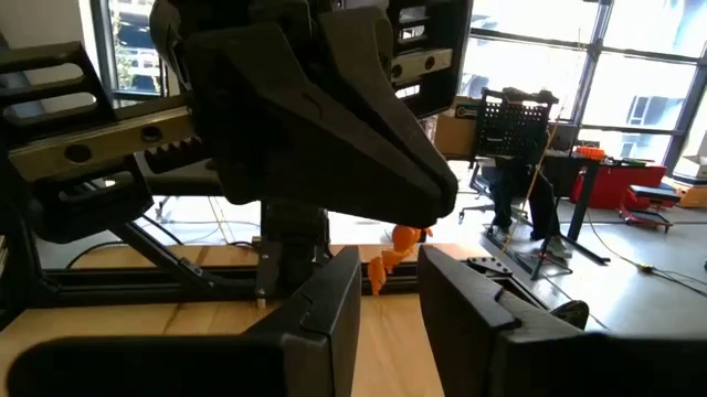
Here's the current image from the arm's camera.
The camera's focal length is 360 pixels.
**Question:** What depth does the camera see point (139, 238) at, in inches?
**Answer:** Roughly 19 in from the viewpoint.

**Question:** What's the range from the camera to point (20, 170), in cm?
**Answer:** Looks like 10 cm.

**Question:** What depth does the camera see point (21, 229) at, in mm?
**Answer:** Around 446 mm.

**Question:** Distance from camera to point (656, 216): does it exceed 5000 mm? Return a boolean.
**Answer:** False

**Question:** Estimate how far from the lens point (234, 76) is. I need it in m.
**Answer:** It's 0.10 m away.

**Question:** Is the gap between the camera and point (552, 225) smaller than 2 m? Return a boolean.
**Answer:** False

